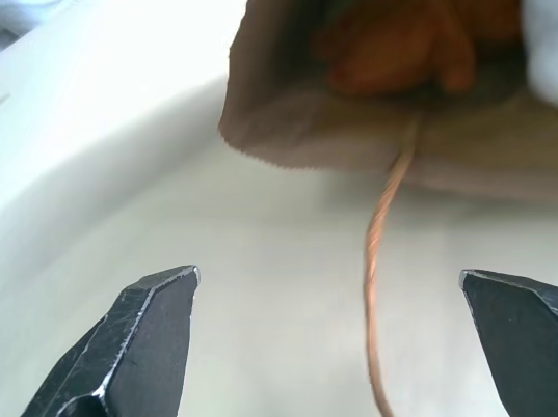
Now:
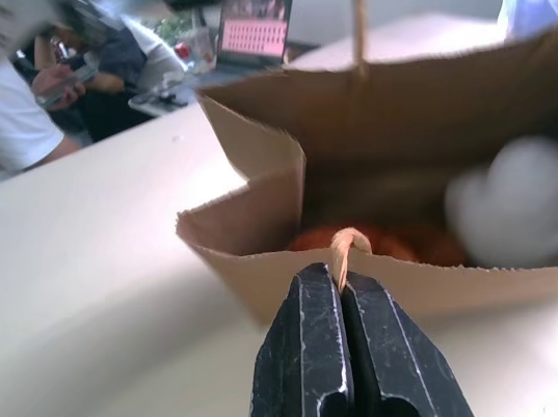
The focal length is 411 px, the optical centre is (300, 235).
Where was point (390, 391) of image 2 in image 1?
on the gripper
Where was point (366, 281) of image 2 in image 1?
on the gripper
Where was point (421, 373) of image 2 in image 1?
on the gripper
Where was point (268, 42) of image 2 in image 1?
out of view
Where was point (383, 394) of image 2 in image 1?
on the gripper
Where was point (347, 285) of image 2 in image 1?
on the gripper
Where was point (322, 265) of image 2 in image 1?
on the gripper
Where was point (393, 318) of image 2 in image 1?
on the gripper
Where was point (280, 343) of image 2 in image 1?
on the gripper
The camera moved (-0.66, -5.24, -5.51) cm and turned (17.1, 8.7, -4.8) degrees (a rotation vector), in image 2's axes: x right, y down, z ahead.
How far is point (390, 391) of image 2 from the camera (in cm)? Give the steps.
Same point in image 1: it moves with the camera, so can't triangulate
Depth ≈ 5.8 cm
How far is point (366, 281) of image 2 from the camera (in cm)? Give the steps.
Same point in image 1: it moves with the camera, so can't triangulate
Depth ≈ 8.3 cm
